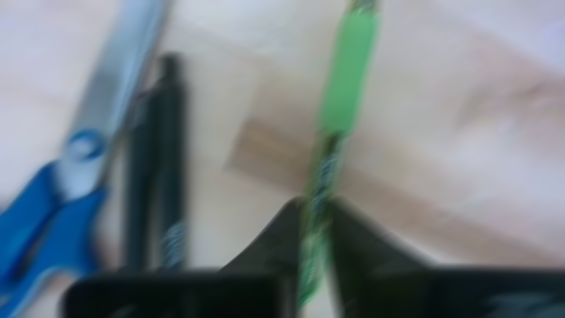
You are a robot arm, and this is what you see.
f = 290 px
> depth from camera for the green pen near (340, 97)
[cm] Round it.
~9 centimetres
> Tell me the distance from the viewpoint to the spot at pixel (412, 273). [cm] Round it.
~4 centimetres
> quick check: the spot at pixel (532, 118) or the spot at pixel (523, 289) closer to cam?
the spot at pixel (523, 289)
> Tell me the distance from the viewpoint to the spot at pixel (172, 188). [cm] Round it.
~12 centimetres
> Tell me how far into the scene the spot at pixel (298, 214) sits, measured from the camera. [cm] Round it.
~9 centimetres
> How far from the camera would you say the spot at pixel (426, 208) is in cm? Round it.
~13 centimetres
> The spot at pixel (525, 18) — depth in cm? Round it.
~11 centimetres
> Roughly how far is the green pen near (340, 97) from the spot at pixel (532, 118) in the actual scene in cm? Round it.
~9 centimetres
